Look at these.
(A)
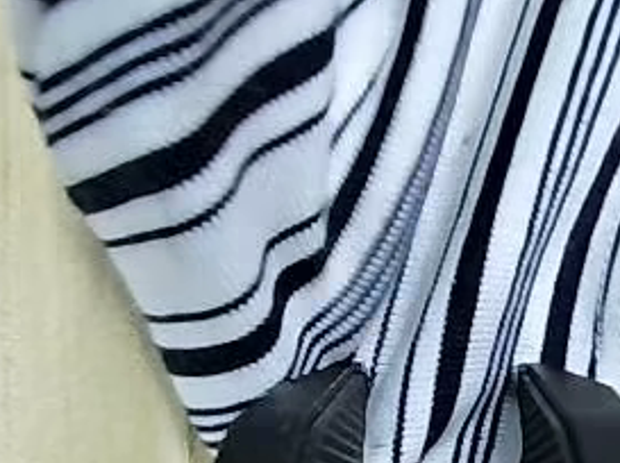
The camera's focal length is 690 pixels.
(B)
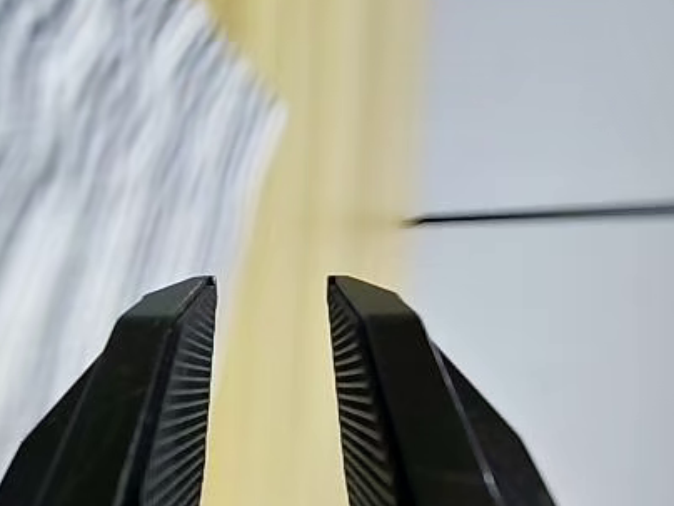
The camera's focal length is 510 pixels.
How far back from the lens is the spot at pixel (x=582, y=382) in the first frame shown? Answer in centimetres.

7.8 centimetres.

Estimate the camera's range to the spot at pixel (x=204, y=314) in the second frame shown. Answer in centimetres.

9.0 centimetres.

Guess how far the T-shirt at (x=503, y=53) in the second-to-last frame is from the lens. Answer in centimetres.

10.4 centimetres.

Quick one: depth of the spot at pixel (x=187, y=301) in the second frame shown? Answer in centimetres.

7.9 centimetres.

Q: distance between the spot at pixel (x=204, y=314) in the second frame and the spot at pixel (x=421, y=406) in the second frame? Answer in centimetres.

4.5 centimetres.

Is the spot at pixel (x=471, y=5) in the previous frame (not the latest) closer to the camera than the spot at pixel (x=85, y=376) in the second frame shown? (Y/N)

N.

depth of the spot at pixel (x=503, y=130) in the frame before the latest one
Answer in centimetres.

10.3 centimetres.

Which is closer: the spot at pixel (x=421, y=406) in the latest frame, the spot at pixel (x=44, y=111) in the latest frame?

The spot at pixel (x=421, y=406) in the latest frame.

